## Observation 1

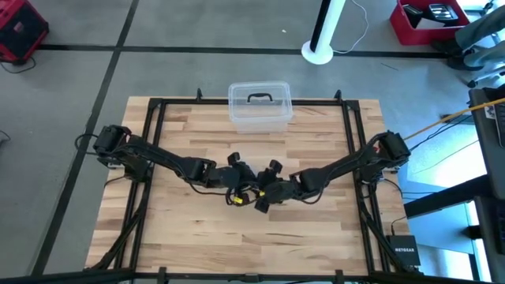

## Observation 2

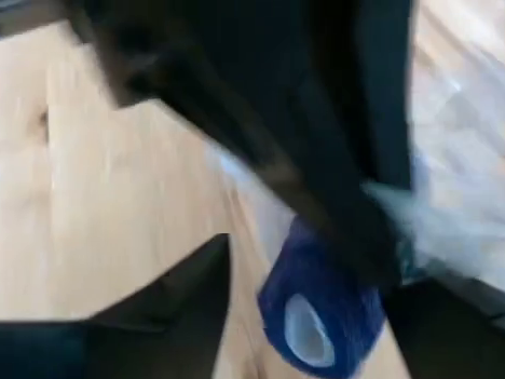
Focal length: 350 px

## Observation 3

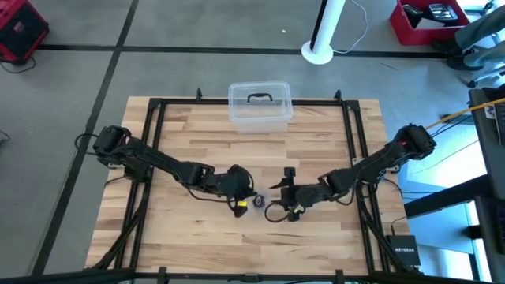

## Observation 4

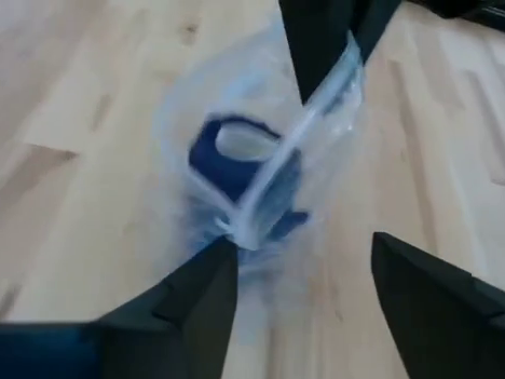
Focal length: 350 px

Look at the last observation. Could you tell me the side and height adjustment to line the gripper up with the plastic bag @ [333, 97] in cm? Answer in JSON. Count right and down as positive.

{"right_cm": 1.0, "down_cm": -4.3}

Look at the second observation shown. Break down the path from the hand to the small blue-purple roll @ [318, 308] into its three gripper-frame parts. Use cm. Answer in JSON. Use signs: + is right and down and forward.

{"right_cm": 0.1, "down_cm": 0.5, "forward_cm": -2.0}

